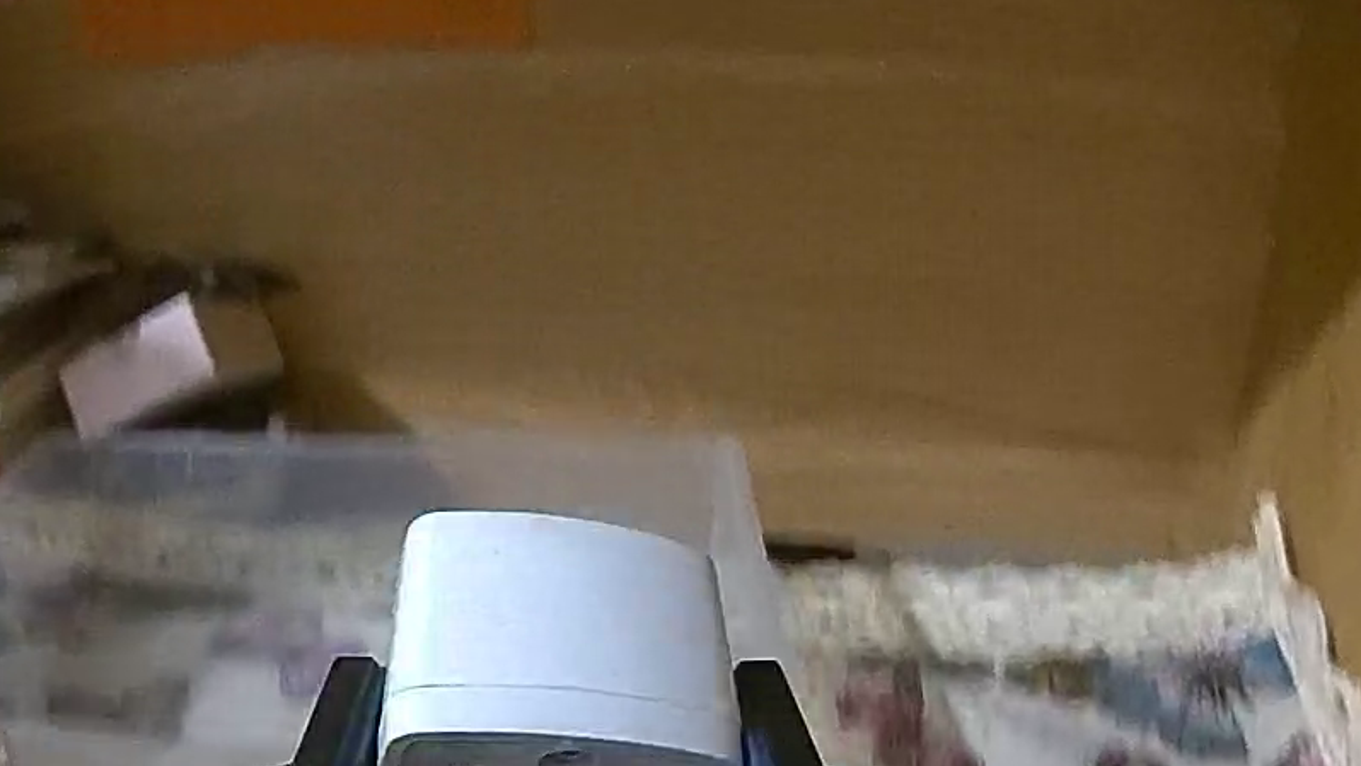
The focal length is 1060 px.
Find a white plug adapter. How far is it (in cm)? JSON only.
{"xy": [561, 703], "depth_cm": 10.0}
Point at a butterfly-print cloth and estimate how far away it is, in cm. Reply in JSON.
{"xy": [1150, 749], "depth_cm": 30.5}
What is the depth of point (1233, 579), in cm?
34.2
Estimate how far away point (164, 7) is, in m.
0.401
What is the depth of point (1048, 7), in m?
0.342
